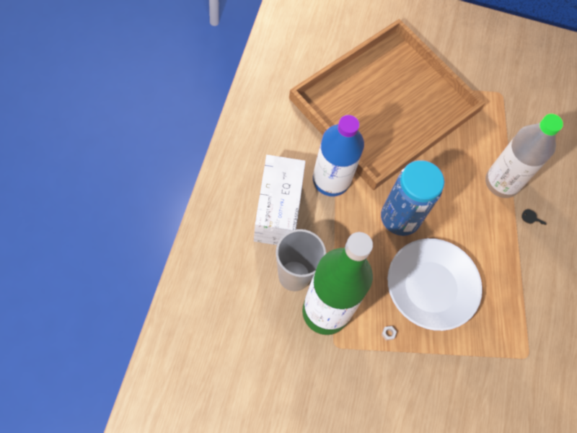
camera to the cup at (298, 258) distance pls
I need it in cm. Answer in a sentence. The estimated depth of the cup at (298, 258) from the camera is 109.0 cm.
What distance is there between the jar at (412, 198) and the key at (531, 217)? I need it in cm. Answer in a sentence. The estimated distance from the key at (531, 217) to the jar at (412, 198) is 28.3 cm.
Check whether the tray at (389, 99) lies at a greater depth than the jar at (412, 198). Yep.
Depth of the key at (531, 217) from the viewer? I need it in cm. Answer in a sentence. The key at (531, 217) sits 116.9 cm from the camera.
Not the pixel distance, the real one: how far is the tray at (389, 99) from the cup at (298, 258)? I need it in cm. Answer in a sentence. Going straight from the tray at (389, 99) to the cup at (298, 258) covers 35.8 cm.
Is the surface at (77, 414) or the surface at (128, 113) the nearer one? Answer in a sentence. From the camera's viewpoint, the closer of the surface at (77, 414) and the surface at (128, 113) is the surface at (77, 414).
